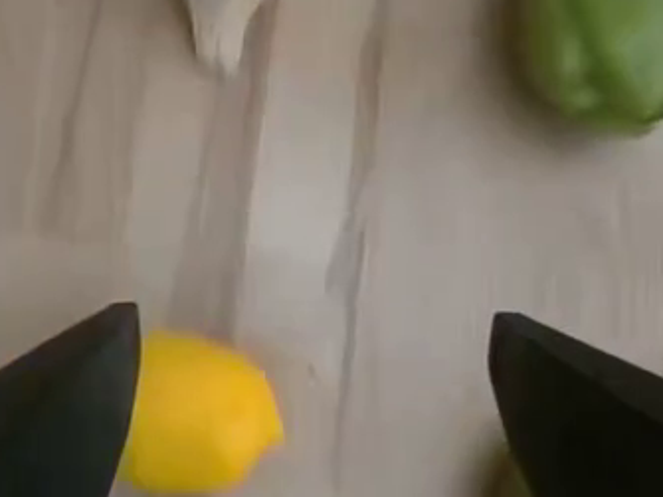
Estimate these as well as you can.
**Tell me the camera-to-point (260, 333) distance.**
9 inches

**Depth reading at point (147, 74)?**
9 inches

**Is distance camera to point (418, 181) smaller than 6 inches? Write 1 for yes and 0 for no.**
0

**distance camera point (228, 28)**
9 inches

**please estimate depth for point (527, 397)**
4 inches

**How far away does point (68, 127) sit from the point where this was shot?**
9 inches

